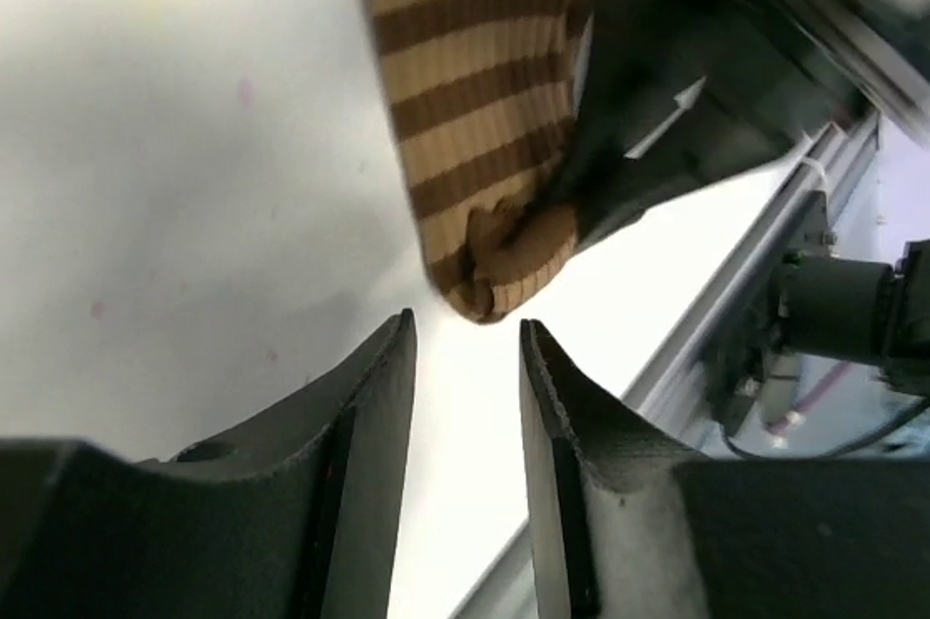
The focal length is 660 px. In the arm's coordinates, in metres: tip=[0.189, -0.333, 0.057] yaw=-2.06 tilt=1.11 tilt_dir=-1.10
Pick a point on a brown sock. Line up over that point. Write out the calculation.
Brown sock: pixel (478, 15)
Where the gripper would land: (341, 309)
Gap right in the picture ≈ 0.041 m
Gap up in the picture ≈ 0.087 m
Picture right, in the arm's axes = (cos(yaw), sin(yaw)) = (cos(-2.06), sin(-2.06)) = (-0.470, -0.883)
Picture up, in the arm's axes = (-sin(yaw), cos(yaw)) = (0.883, -0.470)
Move = gap right × picture right + gap up × picture up = 0.041 × (-0.470, -0.883) + 0.087 × (0.883, -0.470) = (0.058, -0.077) m
Goal = tip + move = (0.189, -0.333) + (0.058, -0.077) = (0.247, -0.410) m
Length of the move = √(0.058² + (-0.077)²) = 0.096 m
Already lined up (within 0.02 m)? 0.096 ≥ 0.02, so no
